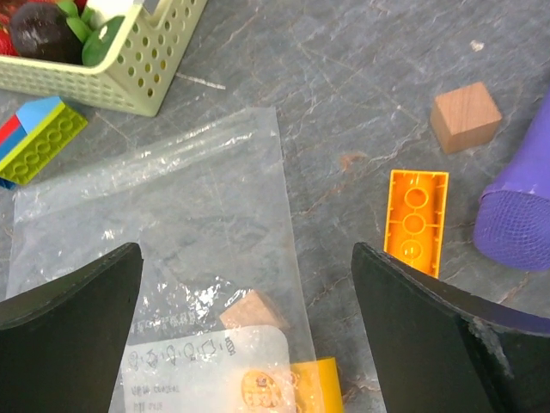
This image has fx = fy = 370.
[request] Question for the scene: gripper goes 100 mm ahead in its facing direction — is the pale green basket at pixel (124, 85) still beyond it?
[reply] Yes.
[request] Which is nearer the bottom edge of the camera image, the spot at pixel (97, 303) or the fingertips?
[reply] The spot at pixel (97, 303) is closer to the bottom edge than the fingertips.
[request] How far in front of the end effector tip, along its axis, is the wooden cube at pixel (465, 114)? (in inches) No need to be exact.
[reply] Approx. 4 in.
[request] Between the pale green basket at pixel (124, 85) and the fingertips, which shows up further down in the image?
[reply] The fingertips are further down in the image.
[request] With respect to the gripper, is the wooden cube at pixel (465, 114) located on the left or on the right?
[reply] The wooden cube at pixel (465, 114)? right.
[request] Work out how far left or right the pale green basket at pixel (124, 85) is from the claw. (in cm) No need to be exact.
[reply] Maybe 10 cm to the left.
